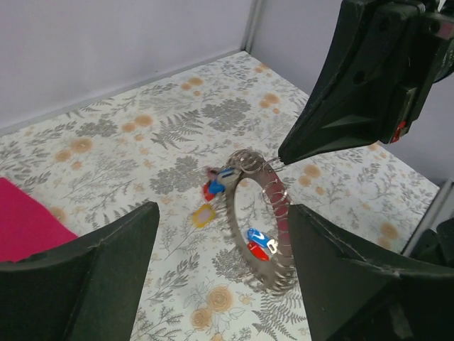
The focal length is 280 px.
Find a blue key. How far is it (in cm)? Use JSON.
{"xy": [256, 236], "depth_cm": 50.8}
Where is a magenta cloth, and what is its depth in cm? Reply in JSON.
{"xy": [30, 231], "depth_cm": 42.6}
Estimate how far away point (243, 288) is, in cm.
45.3
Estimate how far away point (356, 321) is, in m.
0.07
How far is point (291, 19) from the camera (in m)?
0.81
